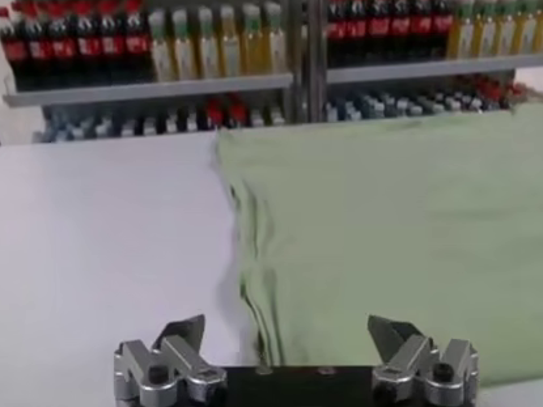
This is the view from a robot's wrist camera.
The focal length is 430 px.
Operator: What is the depth value of pixel (30, 94)?
Robot: 1.266 metres
Operator: What is the depth value of pixel (131, 135)?
Robot: 1.384 metres
Operator: What is the depth value of pixel (168, 275)?
Robot: 0.330 metres
Operator: What is the depth value of pixel (288, 308)?
Robot: 0.292 metres
Operator: What is the depth value of pixel (491, 371)?
Robot: 0.246 metres
Operator: What is the depth value of pixel (76, 200)?
Robot: 0.446 metres
Operator: Could you estimate how far pixel (348, 323) is from the camera?
Robot: 0.280 metres
